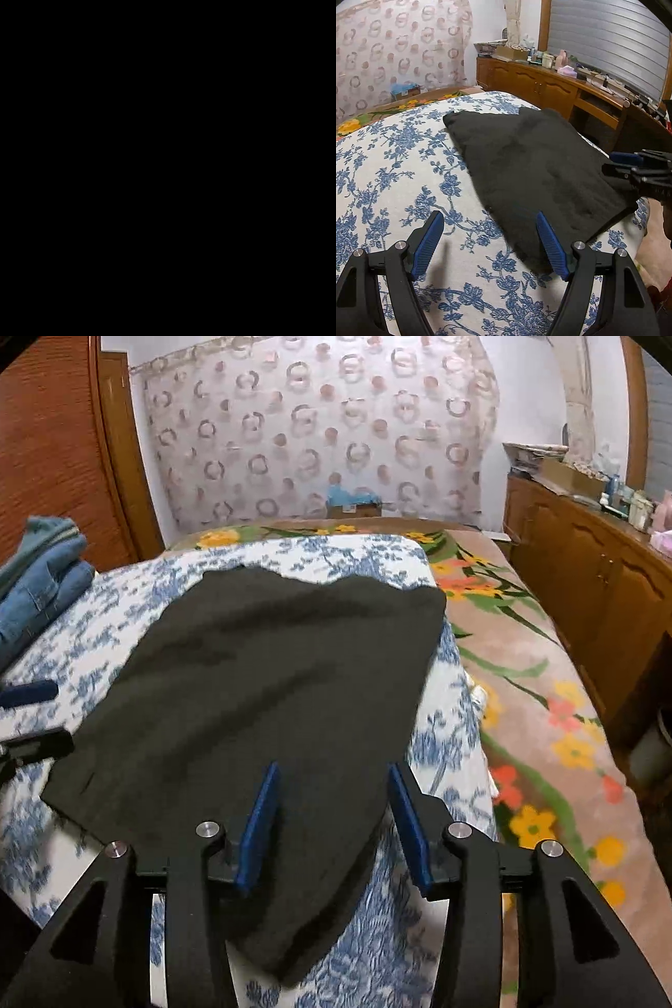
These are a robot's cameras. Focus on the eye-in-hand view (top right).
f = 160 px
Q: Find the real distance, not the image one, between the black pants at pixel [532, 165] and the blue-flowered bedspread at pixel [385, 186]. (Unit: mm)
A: 181 millimeters
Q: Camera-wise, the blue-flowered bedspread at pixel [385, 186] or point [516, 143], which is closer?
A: the blue-flowered bedspread at pixel [385, 186]
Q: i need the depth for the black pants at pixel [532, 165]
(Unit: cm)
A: 18.8 centimeters
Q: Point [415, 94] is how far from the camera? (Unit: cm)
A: 142.3 centimeters
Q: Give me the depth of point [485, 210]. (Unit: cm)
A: 15.2 centimeters
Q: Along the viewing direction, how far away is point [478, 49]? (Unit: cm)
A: 172.8 centimeters
